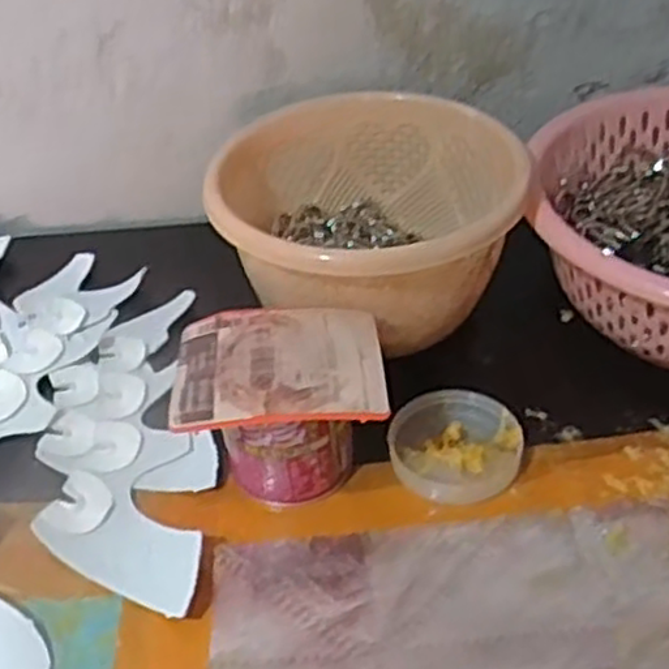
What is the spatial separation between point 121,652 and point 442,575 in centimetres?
14.4

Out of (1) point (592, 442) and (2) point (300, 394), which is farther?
(1) point (592, 442)

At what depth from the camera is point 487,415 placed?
458mm

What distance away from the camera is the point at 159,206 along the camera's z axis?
62.1 cm

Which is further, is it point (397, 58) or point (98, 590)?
point (397, 58)

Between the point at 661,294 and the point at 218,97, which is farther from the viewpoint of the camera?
the point at 218,97

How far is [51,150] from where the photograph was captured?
59.5 centimetres

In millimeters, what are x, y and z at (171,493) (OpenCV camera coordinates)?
(-81, 79, 441)

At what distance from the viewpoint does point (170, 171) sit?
60.6cm

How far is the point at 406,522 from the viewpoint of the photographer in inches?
16.85

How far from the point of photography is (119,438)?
0.467 meters

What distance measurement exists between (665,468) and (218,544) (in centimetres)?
21.9

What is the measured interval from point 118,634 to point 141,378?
154 mm

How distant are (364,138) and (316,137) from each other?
32 mm

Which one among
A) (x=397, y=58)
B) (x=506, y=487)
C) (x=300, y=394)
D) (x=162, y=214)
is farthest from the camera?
(x=162, y=214)

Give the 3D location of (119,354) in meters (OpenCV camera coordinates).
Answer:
(-0.127, 0.011, 0.516)

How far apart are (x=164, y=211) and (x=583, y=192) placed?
0.286 metres

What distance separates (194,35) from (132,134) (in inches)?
3.35

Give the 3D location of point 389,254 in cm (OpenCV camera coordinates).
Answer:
(2.8, -4.1, 45.0)

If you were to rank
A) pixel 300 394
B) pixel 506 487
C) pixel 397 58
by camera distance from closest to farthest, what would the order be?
1. pixel 300 394
2. pixel 506 487
3. pixel 397 58

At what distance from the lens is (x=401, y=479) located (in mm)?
442

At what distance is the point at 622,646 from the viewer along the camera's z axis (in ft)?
1.212

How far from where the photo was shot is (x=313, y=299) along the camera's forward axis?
452 millimetres
